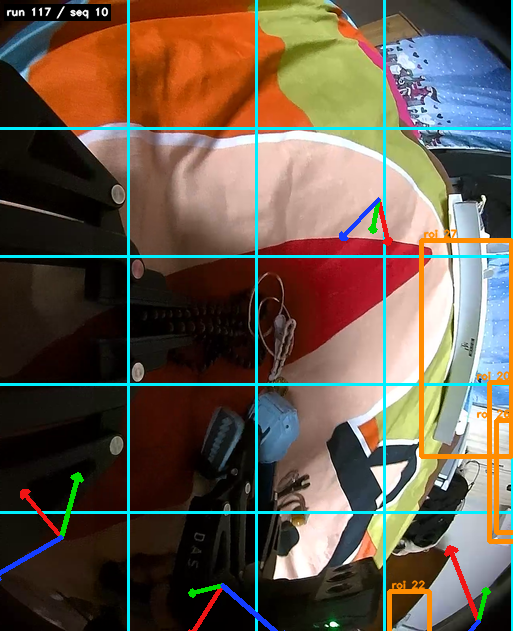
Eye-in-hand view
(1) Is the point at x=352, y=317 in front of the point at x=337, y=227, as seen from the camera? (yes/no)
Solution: No.
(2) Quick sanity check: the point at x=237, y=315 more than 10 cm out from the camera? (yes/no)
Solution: Yes.
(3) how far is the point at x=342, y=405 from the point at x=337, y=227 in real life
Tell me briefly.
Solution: Best guess: 16.6 cm.
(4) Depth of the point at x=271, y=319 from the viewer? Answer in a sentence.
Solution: The camera is 17.3 cm from the point at x=271, y=319.
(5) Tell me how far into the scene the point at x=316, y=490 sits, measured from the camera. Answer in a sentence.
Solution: I'd say 22.5 cm.
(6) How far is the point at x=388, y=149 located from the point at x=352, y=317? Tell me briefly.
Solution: Straight line: 16.2 cm.
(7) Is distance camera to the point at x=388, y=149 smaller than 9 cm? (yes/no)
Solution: No.
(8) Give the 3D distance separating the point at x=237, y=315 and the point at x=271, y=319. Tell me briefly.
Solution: Close to 3.3 cm.
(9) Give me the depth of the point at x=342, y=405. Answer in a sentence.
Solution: I'd estimate 21.7 cm.
